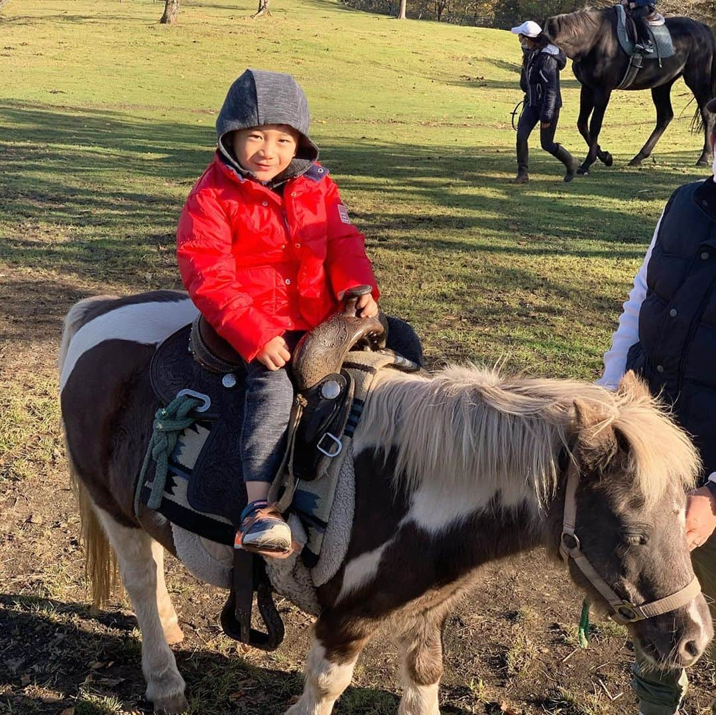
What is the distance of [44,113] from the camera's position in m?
15.0

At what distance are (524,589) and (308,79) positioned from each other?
22891 millimetres

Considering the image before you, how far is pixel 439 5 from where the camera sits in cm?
5038

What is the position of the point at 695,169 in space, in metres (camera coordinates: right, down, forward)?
(5.52, -3.07, 11.11)

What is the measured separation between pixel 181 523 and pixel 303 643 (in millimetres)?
1021

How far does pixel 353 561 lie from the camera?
6.40ft

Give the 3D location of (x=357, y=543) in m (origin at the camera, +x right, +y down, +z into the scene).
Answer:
(0.00, 0.53, 1.94)

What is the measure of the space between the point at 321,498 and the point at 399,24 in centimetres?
4120

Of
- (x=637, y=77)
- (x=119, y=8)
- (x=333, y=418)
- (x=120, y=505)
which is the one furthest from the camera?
(x=119, y=8)

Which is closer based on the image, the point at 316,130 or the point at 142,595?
the point at 142,595

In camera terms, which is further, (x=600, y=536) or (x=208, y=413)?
(x=208, y=413)

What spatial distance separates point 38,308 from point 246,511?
4547 millimetres

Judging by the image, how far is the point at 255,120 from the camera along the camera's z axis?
2119 mm

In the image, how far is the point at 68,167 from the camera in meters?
10.4

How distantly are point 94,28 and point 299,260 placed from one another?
105ft

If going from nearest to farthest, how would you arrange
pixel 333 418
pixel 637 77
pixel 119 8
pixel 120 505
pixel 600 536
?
1. pixel 600 536
2. pixel 333 418
3. pixel 120 505
4. pixel 637 77
5. pixel 119 8

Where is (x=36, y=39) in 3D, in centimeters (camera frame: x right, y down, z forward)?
(-1225, -1213, 2588)

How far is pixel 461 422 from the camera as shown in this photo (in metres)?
1.75

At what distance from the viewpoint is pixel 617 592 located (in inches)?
62.6

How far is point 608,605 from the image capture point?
1.63 meters

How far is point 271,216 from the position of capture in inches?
87.6

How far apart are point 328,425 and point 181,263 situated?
730 millimetres

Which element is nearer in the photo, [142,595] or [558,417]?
[558,417]
